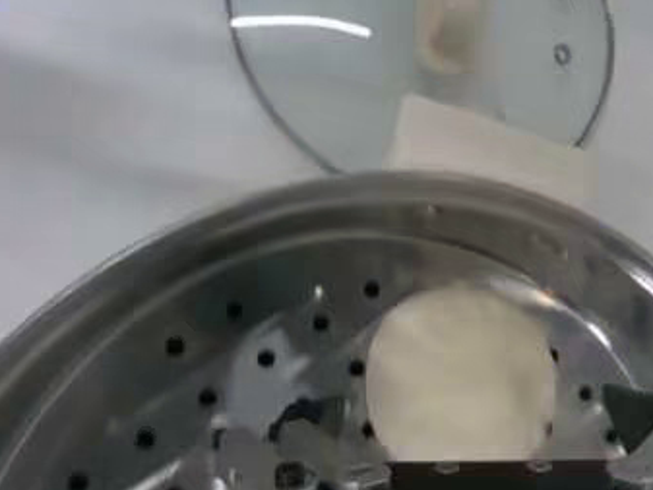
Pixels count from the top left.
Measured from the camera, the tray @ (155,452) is 24.2 cm away.
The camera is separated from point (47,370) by 23.7 cm.
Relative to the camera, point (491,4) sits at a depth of 46.0 cm.
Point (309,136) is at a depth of 42.6 cm.
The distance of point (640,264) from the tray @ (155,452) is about 19.1 cm.
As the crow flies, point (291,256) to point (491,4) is 30.8 cm.
